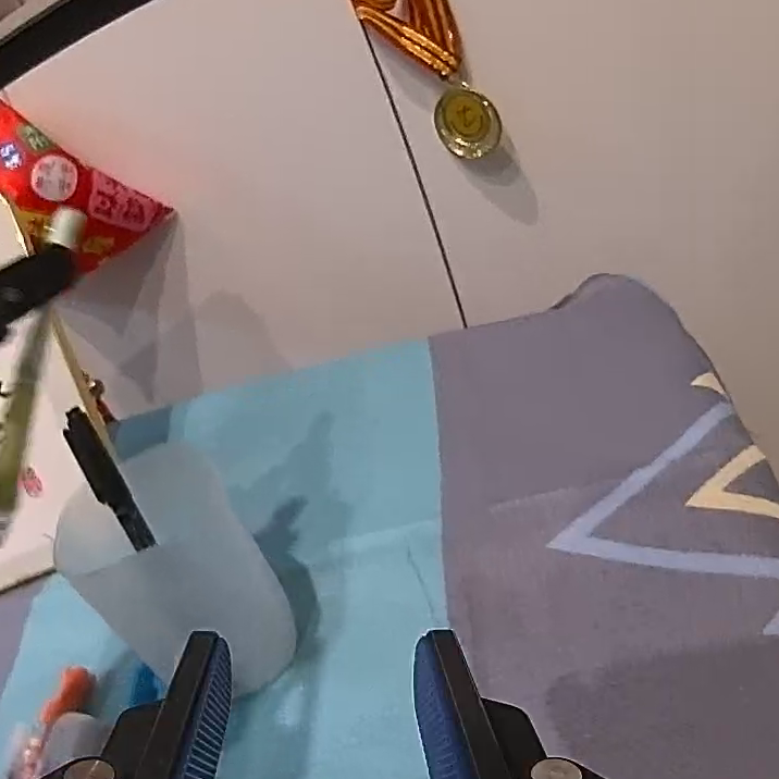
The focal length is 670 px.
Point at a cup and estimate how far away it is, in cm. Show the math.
Location: (201, 593)
Endpoints: (107, 623), (253, 538)
Apparent size = √((253 - 107)² + (623 - 538)²) = 169 px
Real size ≈ 6.8 cm
Distance from the camera = focal length × real size / apparent size = 670 × 6.8 / 169 = 27.0 cm
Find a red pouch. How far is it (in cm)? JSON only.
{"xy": [71, 190], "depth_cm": 52.2}
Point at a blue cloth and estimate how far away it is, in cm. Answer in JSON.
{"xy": [365, 473], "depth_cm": 37.1}
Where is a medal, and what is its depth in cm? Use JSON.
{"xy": [468, 120], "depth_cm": 47.7}
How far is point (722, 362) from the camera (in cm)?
57.8
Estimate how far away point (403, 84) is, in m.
0.48
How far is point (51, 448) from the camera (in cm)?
38.8
